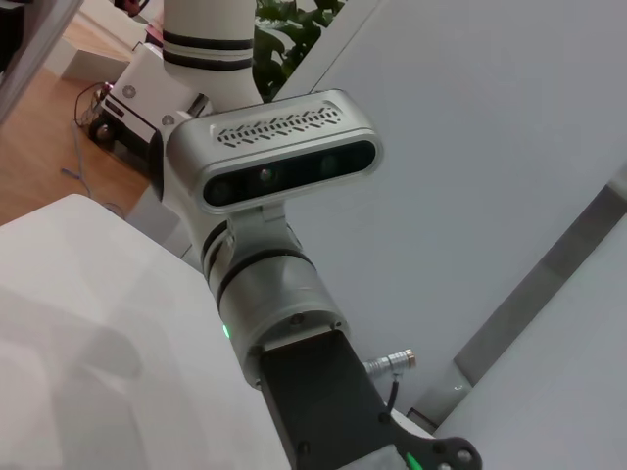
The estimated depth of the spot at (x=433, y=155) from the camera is 73.9 centimetres.
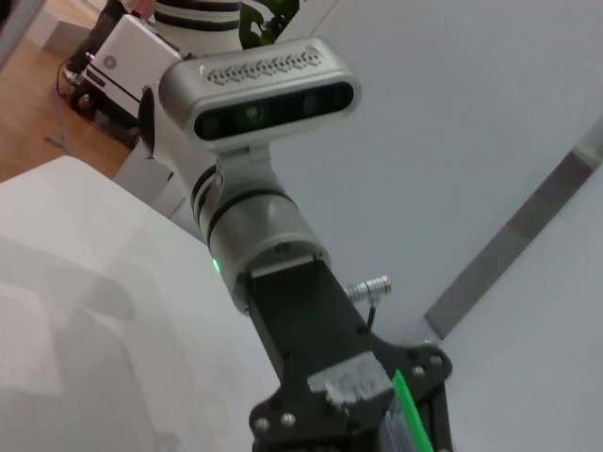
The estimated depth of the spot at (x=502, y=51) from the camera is 71.5 centimetres.
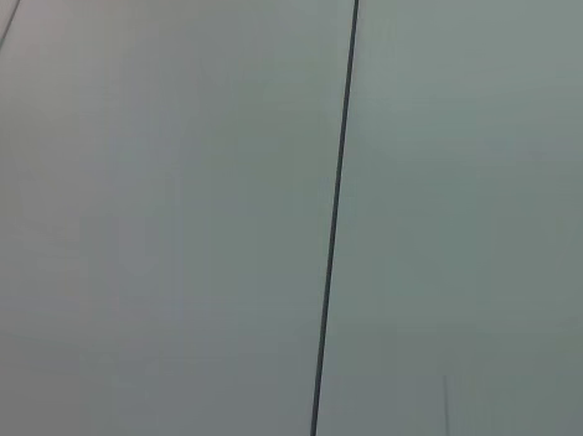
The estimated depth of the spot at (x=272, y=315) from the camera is 50.8 centimetres.
